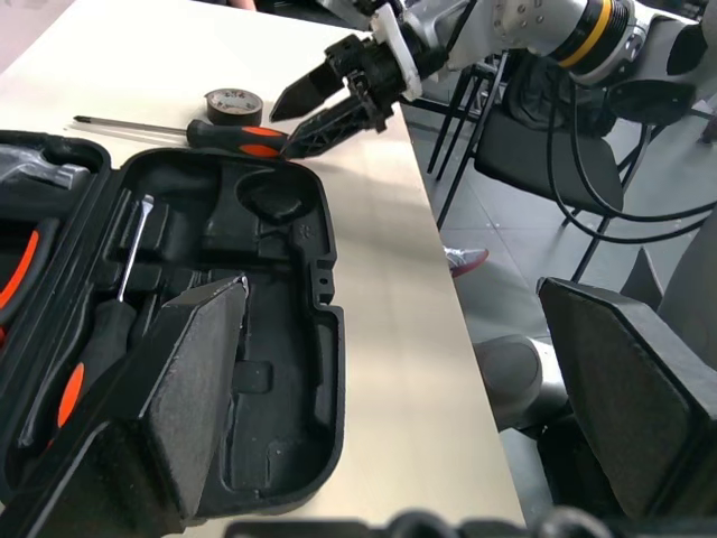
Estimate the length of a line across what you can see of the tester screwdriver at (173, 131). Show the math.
Actual span ≈ 15.7 cm
Edges: (77, 121), (284, 144)
Span in the image = √((284 − 77)² + (144 − 121)²) = 208 px
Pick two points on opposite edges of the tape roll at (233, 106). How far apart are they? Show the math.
Actual span ≈ 4.8 cm
Edges: (206, 106), (262, 108)
Span in the image = √((262 − 206)² + (108 − 106)²) = 56 px
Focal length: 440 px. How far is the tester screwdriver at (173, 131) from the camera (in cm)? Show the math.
Distance = focal length × actual span ÷ span in the image = 440 × 15.7 ÷ 208 = 33.2 cm
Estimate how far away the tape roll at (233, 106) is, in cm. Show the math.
Distance = focal length × actual span ÷ span in the image = 440 × 4.8 ÷ 56 = 37.7 cm
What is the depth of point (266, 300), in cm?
25.5
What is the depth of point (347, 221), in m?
0.332
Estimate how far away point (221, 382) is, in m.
0.084
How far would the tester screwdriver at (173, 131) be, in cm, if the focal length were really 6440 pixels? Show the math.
Distance = focal length × actual span ÷ span in the image = 6440 × 15.7 ÷ 208 = 486.1 cm
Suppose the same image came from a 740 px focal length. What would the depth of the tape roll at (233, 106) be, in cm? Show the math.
Distance = focal length × actual span ÷ span in the image = 740 × 4.8 ÷ 56 = 63.4 cm
